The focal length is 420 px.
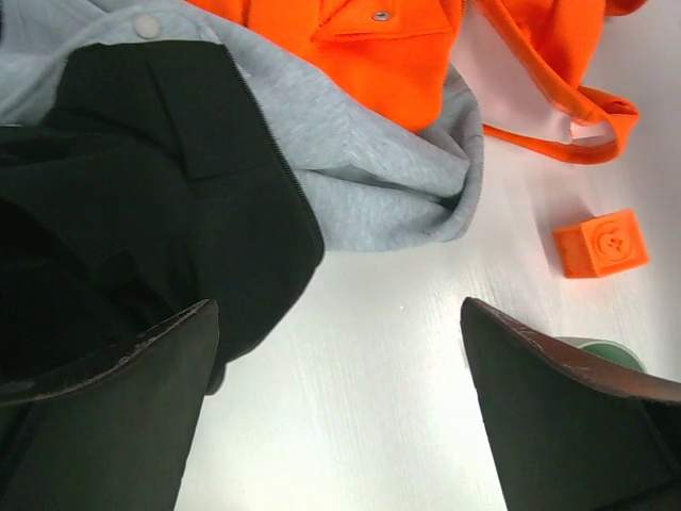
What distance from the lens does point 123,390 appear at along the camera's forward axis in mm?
86

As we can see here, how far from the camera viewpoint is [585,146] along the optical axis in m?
0.426

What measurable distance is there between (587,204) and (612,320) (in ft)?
0.413

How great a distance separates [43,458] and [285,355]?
1.188 feet

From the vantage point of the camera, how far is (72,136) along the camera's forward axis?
19.7cm

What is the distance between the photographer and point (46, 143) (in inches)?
7.61

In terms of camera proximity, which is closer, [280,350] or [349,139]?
[349,139]

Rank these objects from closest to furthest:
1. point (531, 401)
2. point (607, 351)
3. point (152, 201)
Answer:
point (531, 401), point (152, 201), point (607, 351)

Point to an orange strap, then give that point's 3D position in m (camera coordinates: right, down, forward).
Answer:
(585, 153), at (0.252, -0.110, 0.430)

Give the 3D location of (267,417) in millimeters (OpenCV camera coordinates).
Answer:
(-76, 159, 414)

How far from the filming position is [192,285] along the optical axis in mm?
249

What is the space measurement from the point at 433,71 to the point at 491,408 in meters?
0.331

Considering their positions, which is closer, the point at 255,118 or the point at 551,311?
the point at 255,118

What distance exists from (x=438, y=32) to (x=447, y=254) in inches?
8.61

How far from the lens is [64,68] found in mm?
209

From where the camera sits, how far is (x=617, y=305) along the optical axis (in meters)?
0.438

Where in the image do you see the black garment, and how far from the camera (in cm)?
[138, 202], 20.8 cm

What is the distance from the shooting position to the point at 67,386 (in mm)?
73

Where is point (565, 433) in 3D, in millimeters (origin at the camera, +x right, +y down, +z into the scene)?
(45, 35, 83)
